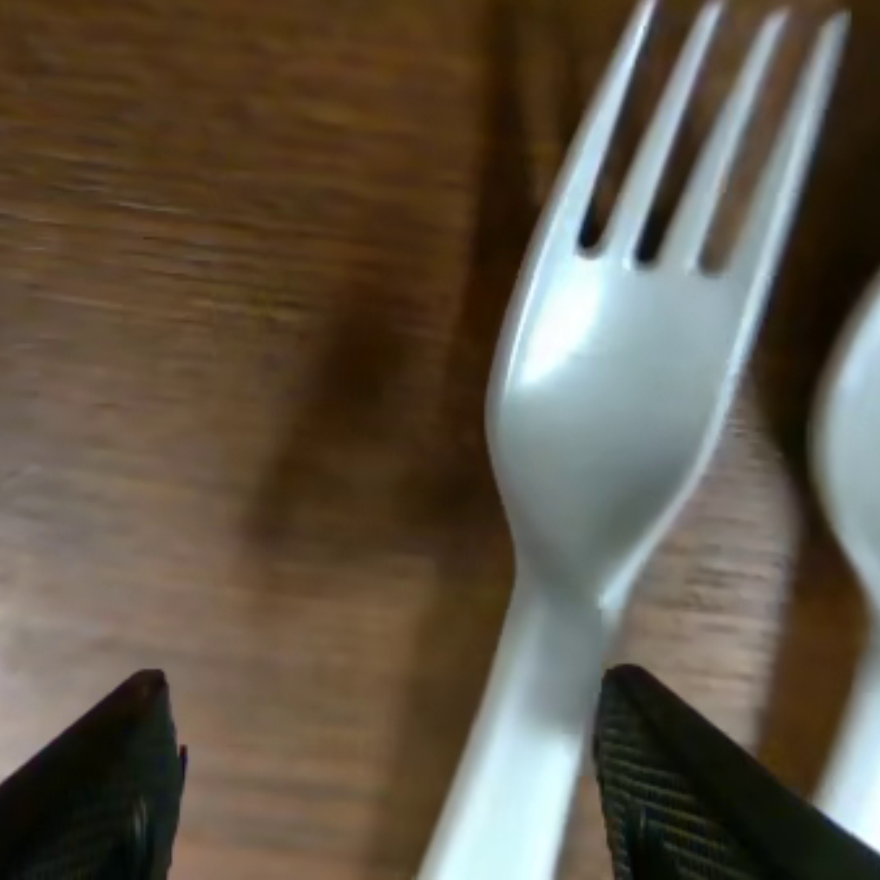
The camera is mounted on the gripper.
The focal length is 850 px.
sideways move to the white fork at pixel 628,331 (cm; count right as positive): +2.5
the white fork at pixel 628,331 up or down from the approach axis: up
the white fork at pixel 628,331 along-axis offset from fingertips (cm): 1.2
